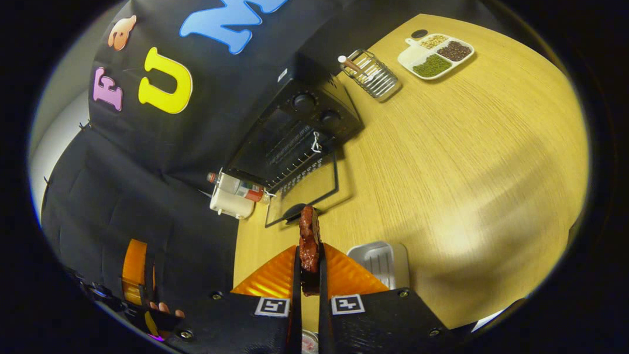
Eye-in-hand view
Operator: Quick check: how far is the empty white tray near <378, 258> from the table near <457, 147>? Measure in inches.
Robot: approx. 7.8 in
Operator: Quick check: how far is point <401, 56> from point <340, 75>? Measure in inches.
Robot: approx. 10.8 in
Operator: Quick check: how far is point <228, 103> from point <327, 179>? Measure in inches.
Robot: approx. 22.6 in
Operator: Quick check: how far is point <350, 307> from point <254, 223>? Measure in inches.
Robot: approx. 25.6 in
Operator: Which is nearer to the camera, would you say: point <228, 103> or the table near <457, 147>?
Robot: the table near <457, 147>
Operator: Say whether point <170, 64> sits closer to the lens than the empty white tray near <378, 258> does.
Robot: no
